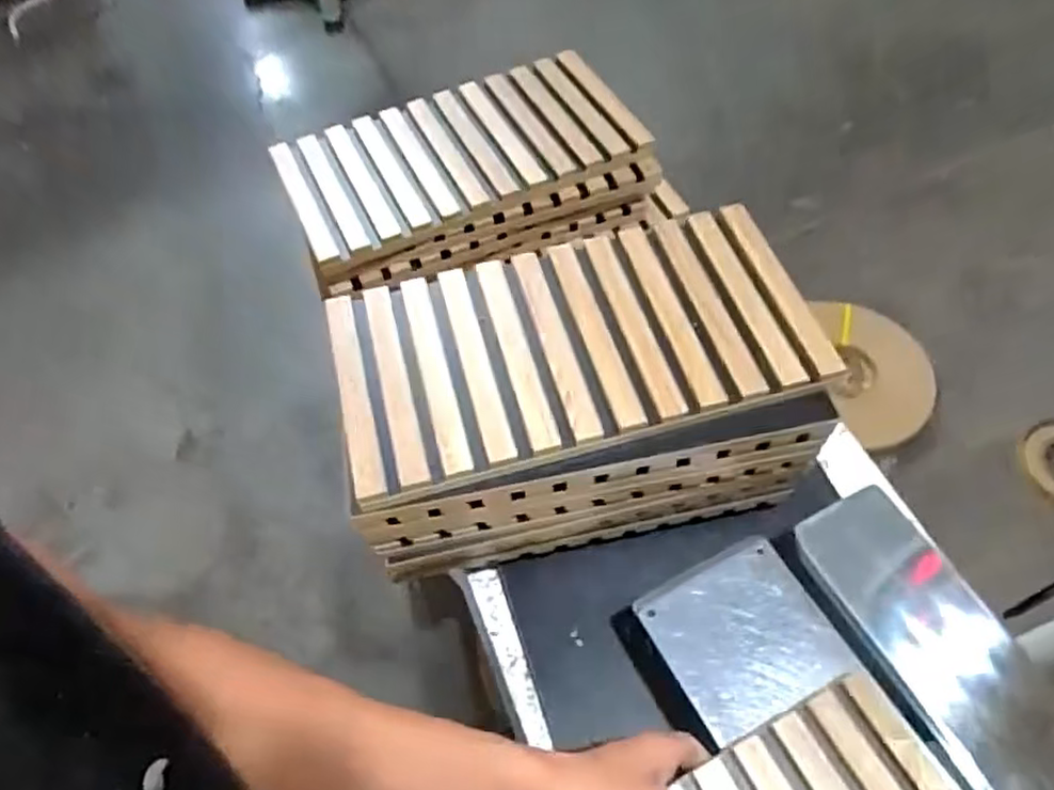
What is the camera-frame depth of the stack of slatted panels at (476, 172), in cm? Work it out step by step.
Edges: (304, 237), (648, 129)
Physical size parallel to the image plane ≈ 38.4 cm
Size in pixels = √((648 − 304)² + (237 − 129)²) = 361 px
Focal length ≈ 720 px
Depth = focal length × physical size ÷ size in pixels = 720 × 38.4 ÷ 361 = 76.6 cm
